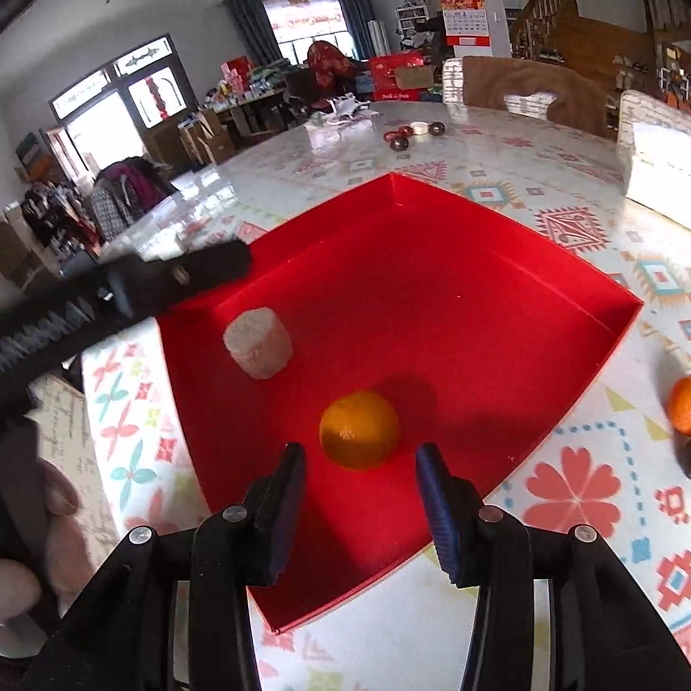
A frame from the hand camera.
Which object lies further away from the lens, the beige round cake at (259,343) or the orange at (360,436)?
The beige round cake
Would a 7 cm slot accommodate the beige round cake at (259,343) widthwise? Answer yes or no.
Yes
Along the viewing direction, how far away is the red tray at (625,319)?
14.2 cm
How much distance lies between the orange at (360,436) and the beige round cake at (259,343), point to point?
8.1 cm
